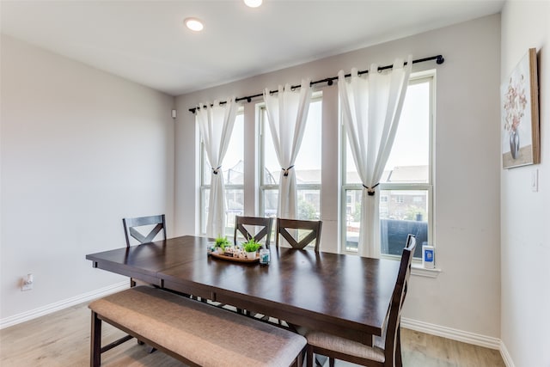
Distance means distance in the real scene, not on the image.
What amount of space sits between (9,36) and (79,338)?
2884 millimetres

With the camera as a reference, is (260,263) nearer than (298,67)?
Yes

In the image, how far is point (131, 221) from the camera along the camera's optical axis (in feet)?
8.15

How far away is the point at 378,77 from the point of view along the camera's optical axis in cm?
249

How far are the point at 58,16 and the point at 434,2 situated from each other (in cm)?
309

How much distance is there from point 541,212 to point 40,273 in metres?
4.12

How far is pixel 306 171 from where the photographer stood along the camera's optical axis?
3.04 m

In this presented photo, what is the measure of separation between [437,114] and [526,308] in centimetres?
158

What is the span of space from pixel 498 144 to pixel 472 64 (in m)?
0.73

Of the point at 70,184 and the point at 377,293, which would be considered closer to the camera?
the point at 377,293

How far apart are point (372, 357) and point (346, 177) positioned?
6.07 ft

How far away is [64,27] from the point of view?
7.56ft

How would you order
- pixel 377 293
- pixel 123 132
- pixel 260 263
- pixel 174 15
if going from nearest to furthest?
pixel 377 293 → pixel 260 263 → pixel 174 15 → pixel 123 132

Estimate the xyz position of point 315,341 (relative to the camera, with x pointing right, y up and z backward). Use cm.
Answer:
(22, -86, -139)

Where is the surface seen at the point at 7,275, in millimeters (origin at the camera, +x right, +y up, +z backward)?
(-2534, -870, -2422)

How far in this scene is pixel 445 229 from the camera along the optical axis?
7.46 ft

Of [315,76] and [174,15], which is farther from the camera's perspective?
[315,76]

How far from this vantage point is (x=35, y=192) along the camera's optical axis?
260 centimetres

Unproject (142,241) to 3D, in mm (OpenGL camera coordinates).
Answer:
(-1287, -566, -2480)

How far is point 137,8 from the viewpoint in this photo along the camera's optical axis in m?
2.06

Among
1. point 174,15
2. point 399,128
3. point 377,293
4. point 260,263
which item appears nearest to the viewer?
point 377,293

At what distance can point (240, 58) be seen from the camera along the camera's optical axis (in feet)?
9.49

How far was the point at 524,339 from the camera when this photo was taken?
5.26ft
